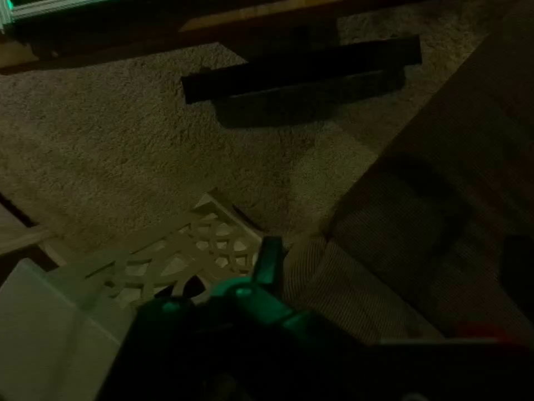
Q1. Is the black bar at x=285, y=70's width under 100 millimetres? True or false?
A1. true

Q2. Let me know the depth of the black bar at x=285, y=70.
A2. around 1027 millimetres

